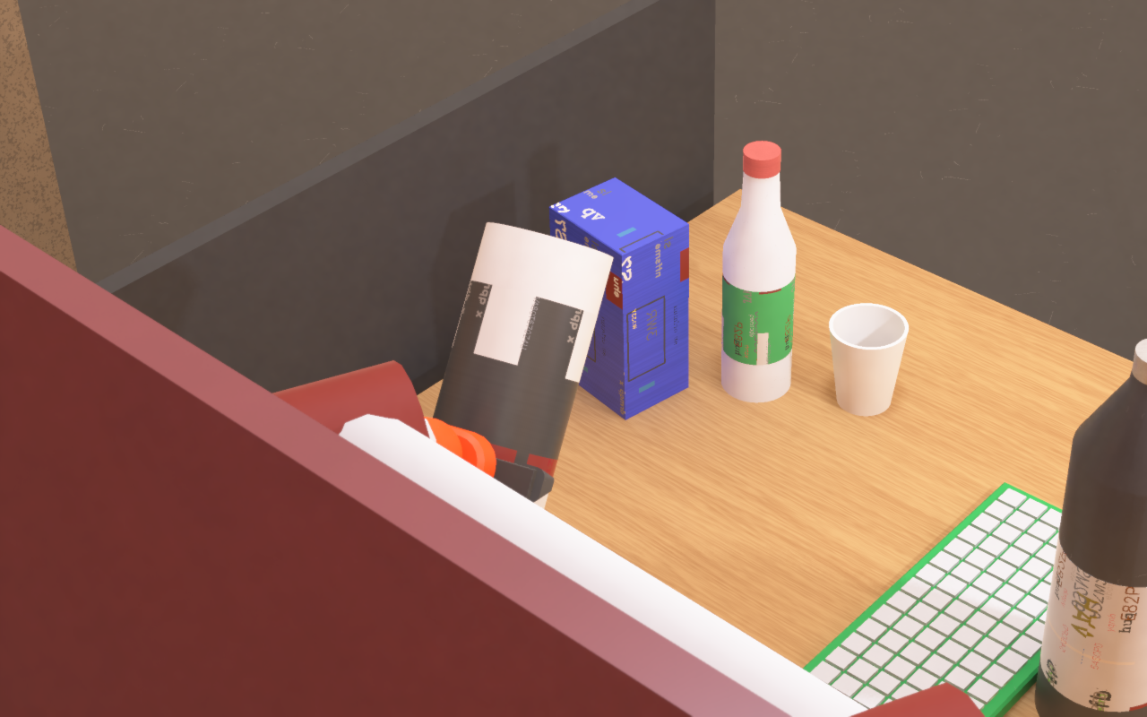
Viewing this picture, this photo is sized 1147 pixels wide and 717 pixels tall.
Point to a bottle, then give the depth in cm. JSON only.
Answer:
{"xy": [758, 285], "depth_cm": 162.7}

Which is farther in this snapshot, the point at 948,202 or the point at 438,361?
the point at 948,202

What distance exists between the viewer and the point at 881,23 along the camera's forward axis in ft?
11.768

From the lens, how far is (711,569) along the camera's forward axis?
153.5 centimetres

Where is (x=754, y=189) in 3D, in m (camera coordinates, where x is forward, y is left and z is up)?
(1.591, -0.145, 0.135)

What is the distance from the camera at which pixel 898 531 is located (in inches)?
61.54

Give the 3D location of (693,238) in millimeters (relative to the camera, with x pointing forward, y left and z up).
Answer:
(1905, -114, 114)

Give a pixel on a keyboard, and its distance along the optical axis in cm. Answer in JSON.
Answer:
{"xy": [957, 613], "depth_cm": 146.4}

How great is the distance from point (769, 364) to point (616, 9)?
37.4cm

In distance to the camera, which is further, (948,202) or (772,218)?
(948,202)

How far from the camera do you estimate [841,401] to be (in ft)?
5.524

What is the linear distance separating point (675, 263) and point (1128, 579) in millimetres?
496

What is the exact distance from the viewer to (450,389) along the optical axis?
1.307 metres

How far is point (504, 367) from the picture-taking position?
1288 mm

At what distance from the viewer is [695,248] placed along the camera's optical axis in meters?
1.891

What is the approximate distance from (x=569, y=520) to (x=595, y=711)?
3.076 ft

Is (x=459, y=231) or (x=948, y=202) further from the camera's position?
(x=948, y=202)

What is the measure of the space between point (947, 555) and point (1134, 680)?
0.213m

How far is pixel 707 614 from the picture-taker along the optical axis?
2.952 ft
